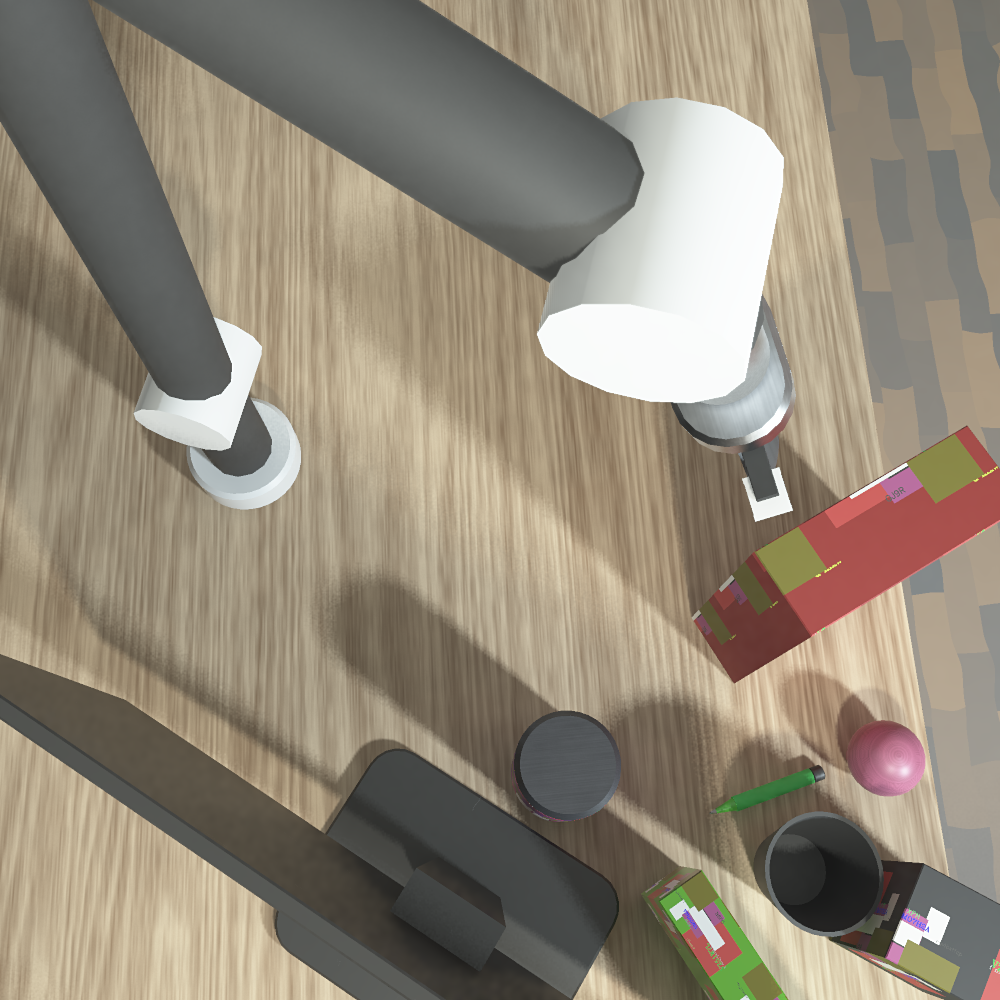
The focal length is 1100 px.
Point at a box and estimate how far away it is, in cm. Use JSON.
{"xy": [851, 553], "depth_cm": 68.5}
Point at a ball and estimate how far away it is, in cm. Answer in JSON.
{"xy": [886, 758], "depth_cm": 81.2}
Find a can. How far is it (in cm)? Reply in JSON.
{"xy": [565, 766], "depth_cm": 75.4}
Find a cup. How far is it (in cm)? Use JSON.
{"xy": [821, 873], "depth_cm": 83.7}
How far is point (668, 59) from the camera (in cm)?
105.4
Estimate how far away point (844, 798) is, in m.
0.857
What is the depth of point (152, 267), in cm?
56.6
